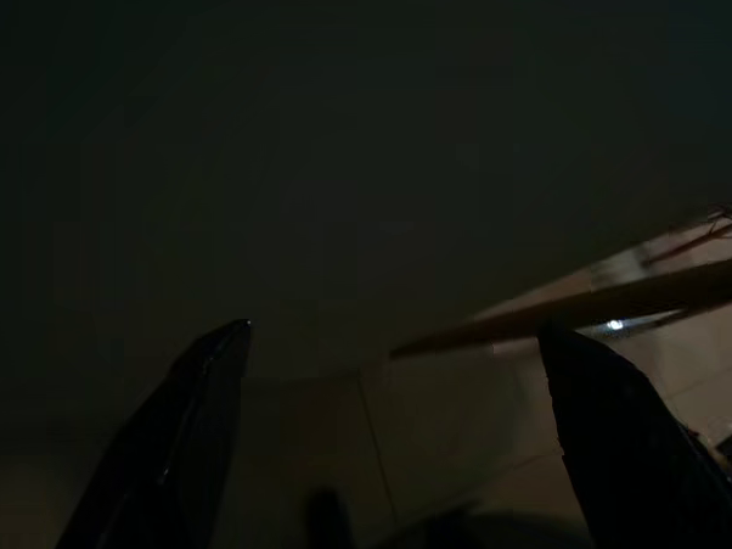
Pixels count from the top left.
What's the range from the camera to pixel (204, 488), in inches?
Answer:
3.2 in
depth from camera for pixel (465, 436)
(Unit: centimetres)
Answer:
85.3 cm
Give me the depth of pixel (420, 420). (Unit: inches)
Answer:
32.9 in
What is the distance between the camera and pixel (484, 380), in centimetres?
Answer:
90.6 cm
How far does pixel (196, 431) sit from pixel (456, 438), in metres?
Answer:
0.834 m
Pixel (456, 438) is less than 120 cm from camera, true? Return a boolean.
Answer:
True
